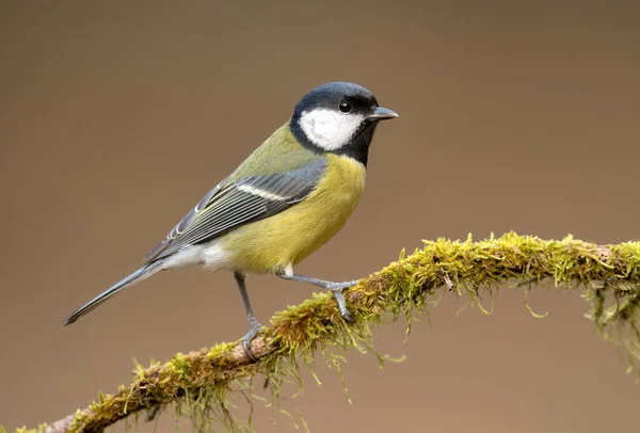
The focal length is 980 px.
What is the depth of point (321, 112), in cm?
33.7
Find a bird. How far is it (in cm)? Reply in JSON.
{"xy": [277, 199], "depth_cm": 32.5}
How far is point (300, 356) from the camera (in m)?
0.285
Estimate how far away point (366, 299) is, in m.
0.278
